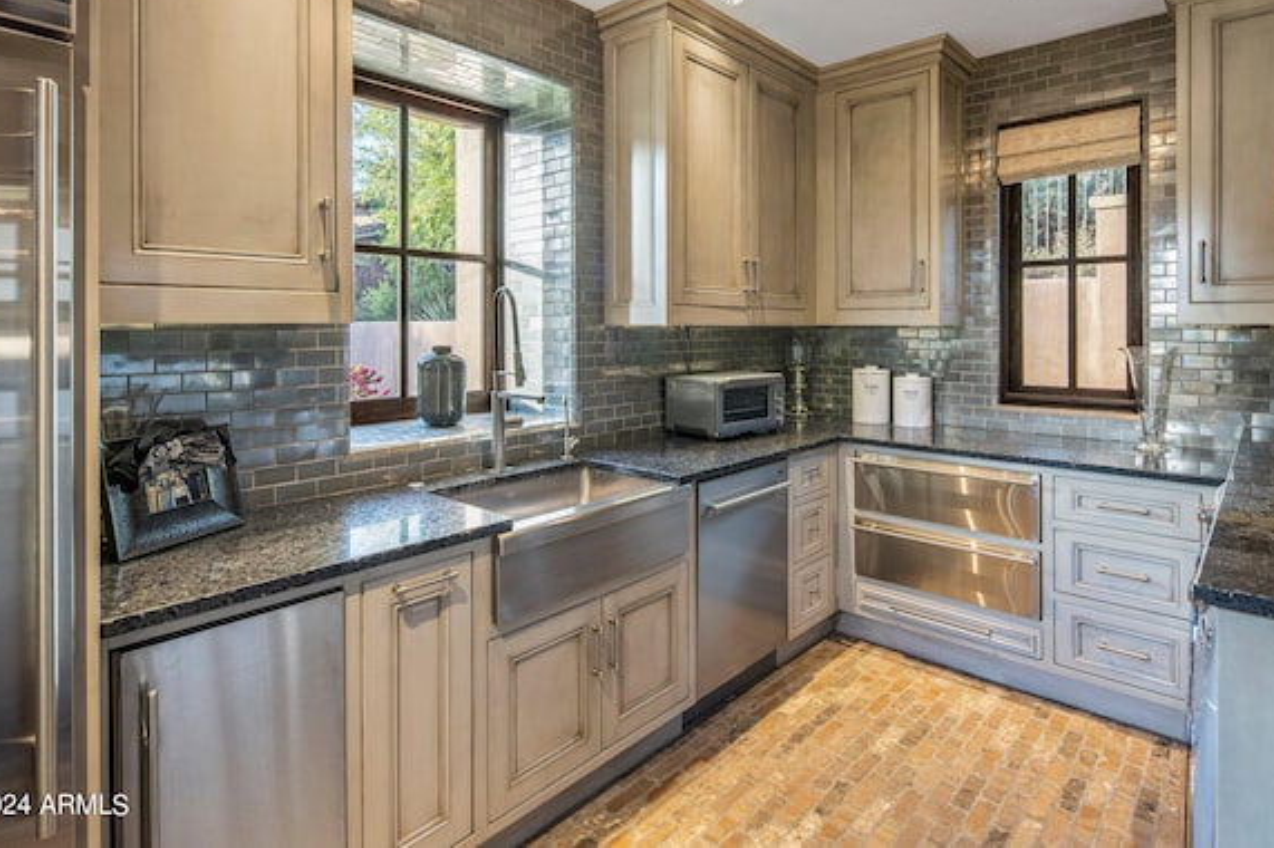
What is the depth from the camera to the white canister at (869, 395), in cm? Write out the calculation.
Edge pixels: (871, 365), (871, 426)
Real size across the line of sight: about 29.8 cm
Size in the image = 426 - 365 = 61 px
Focal length: about 720 px
Depth = focal length * real size / size in the image = 720 * 29.8 / 61 = 351.7 cm
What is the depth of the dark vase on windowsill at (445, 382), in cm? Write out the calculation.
Edge pixels: (442, 345), (441, 428)
Real size across the line of sight: about 29.8 cm
Size in the image = sqrt((442 - 441)^2 + (428 - 345)^2) = 83 px
Depth = focal length * real size / size in the image = 720 * 29.8 / 83 = 258.5 cm
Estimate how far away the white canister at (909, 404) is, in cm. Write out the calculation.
Edge pixels: (912, 372), (912, 430)
Real size across the line of sight: about 27.6 cm
Size in the image = 430 - 372 = 58 px
Depth = focal length * real size / size in the image = 720 * 27.6 / 58 = 342.6 cm
